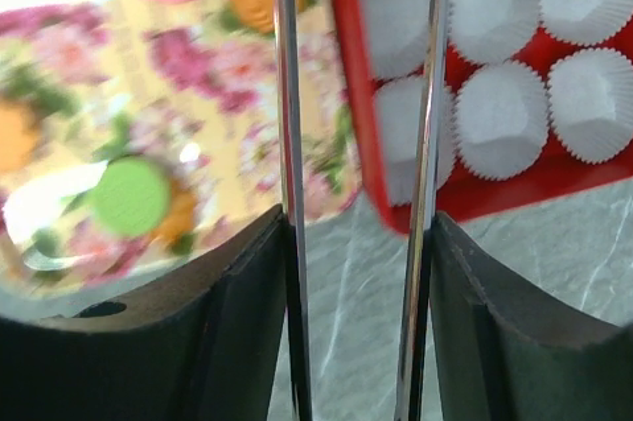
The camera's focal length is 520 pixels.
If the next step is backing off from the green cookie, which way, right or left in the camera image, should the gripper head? right
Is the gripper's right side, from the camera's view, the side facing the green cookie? no
